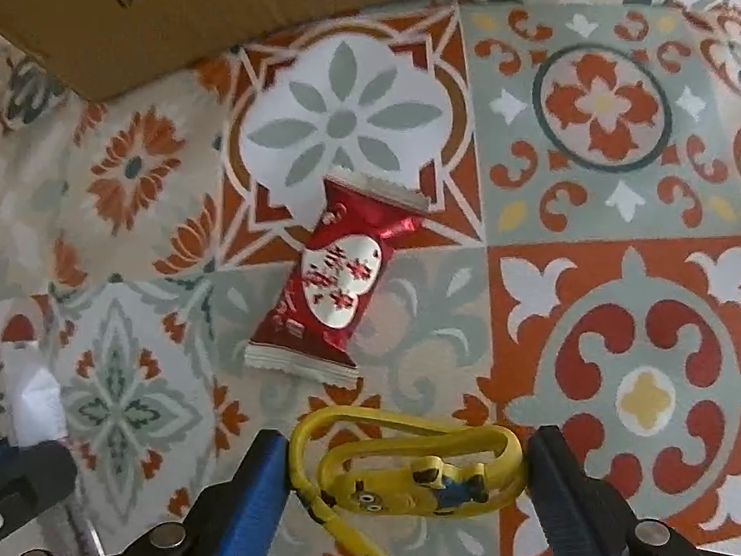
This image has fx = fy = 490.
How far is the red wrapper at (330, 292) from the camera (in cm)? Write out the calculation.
True size ≈ 6.4 cm
Endpoints: (297, 373), (378, 180)
Size in pixels = √((378 − 297)² + (373 − 180)²) = 209 px
Distance = focal length × true size ÷ size in pixels = 490 × 6.4 ÷ 209 = 15.0 cm
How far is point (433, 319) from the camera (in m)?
0.150
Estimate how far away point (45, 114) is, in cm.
19.9
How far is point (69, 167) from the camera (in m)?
0.187
